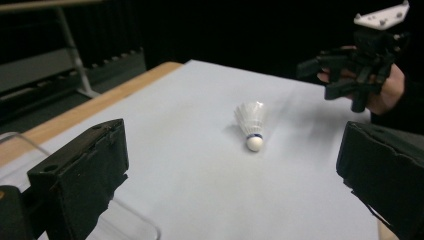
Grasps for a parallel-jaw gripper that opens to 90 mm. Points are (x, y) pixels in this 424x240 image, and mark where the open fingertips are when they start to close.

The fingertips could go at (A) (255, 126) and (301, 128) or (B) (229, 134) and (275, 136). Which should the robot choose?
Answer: B

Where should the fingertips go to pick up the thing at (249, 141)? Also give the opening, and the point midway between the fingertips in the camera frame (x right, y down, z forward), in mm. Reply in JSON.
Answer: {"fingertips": [[226, 120], [273, 121]], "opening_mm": 84, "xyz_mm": [68, 2, 387]}

